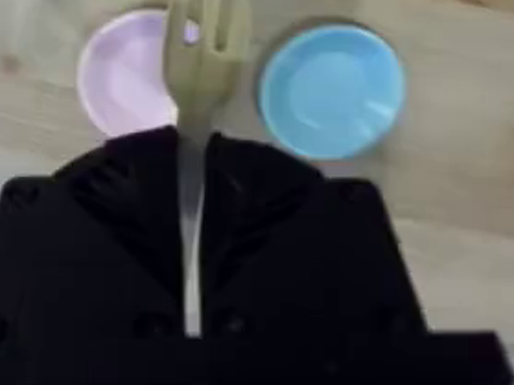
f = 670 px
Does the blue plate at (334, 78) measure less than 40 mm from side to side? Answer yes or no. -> no
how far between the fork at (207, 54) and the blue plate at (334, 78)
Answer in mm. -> 193 mm
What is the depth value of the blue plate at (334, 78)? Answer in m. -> 0.372 m
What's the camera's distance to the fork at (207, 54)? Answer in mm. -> 195 mm
